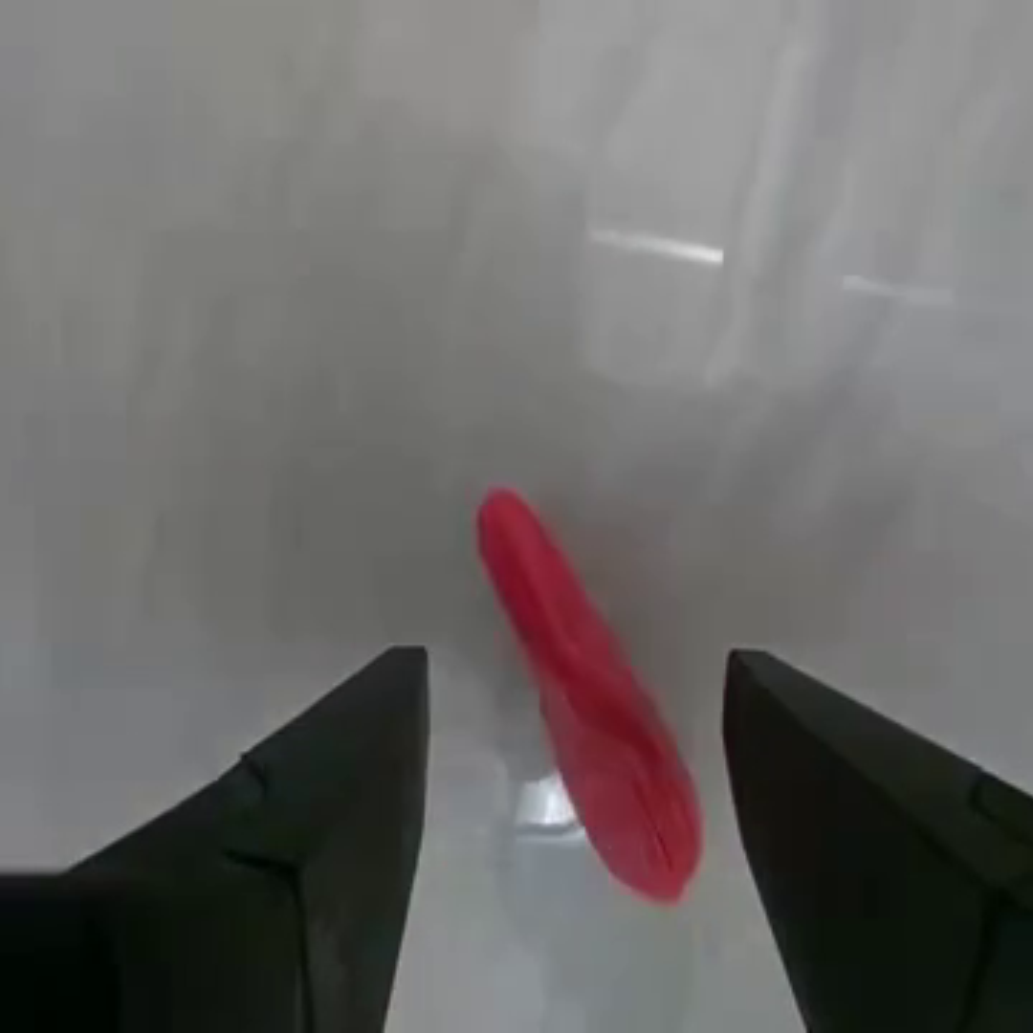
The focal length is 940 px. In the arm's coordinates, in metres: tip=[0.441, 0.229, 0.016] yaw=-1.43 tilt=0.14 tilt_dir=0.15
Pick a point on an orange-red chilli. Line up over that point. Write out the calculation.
Orange-red chilli: at (586, 704)
Where the gripper would land: (586, 671)
Gap right in the image ≈ -0.001 m
Gap up in the image ≈ -0.004 m
Image right, in the arm's axes = (cos(yaw), sin(yaw)) = (cos(-1.43), sin(-1.43)) = (0.140, -0.990)
Image up, in the arm's axes = (-sin(yaw), cos(yaw)) = (0.990, 0.140)
Move = gap right × image right + gap up × image up = -0.001 × (0.140, -0.990) + (-0.004) × (0.990, 0.140) = (-0.004, 0.000) m
Target = tip + move = (0.441, 0.229) + (-0.004, 0.000) = (0.437, 0.229) m
Distance to move = √((-0.004)² + 0.000²) = 0.004 m
Already lined up (within 0.02 m)? 0.004 < 0.02, so yes
